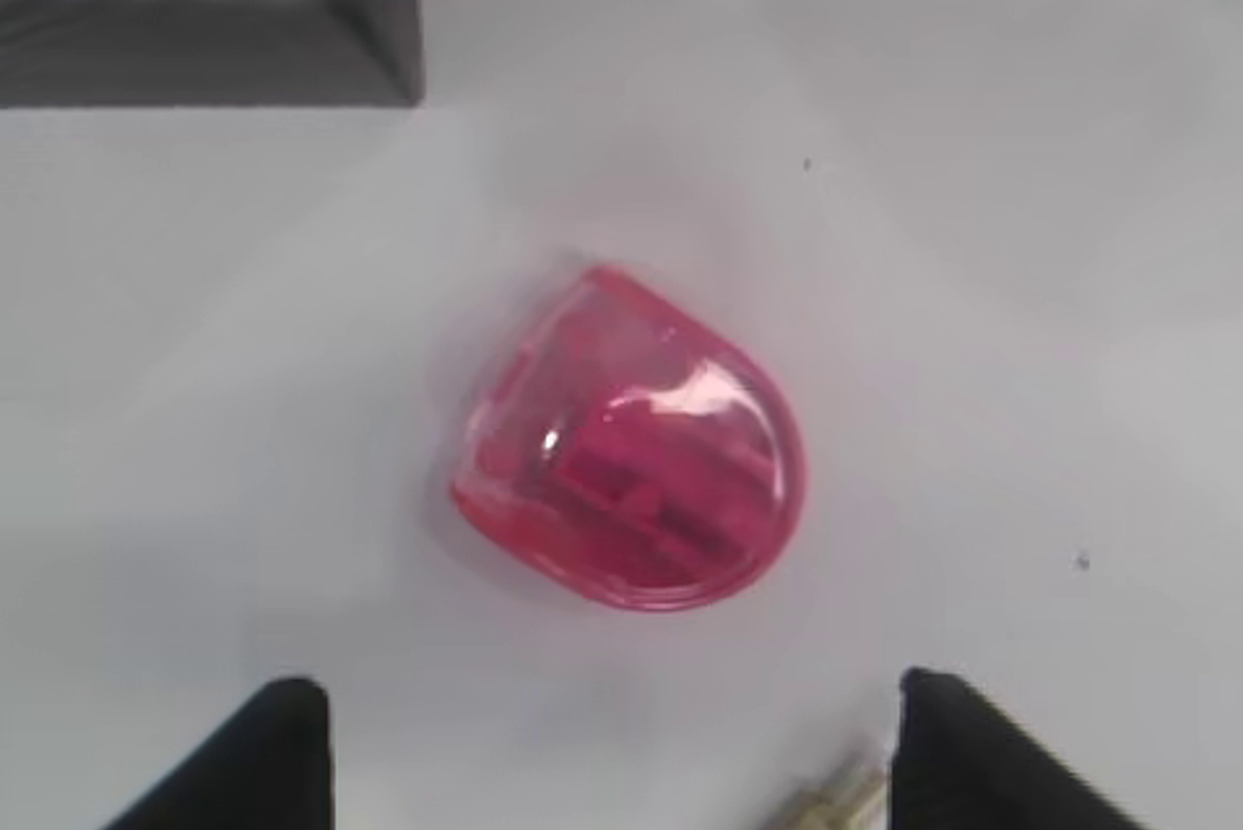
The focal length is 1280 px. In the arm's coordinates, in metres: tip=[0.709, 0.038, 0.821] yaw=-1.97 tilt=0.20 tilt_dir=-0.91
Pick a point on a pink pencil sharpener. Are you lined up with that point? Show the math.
Pink pencil sharpener: pixel (630, 443)
Going straight down, the gripper lands at: (571, 590)
Gap right in the image ~ 0.005 m
Gap up in the image ~ 0.024 m
Image right, in the arm's axes = (cos(yaw), sin(yaw)) = (cos(-1.97), sin(-1.97)) = (-0.389, -0.921)
Image up, in the arm's axes = (-sin(yaw), cos(yaw)) = (0.921, -0.389)
Move = gap right * image right + gap up * image up = 0.005 * (-0.389, -0.921) + 0.024 * (0.921, -0.389) = (0.020, -0.014) m
Target = tip + move = (0.709, 0.038) + (0.020, -0.014) = (0.729, 0.024) m
Distance to move = sqrt(0.020**2 + (-0.014)**2) = 0.024 m
Lined up (within 0.02 m)? 0.024 >= 0.02, so no
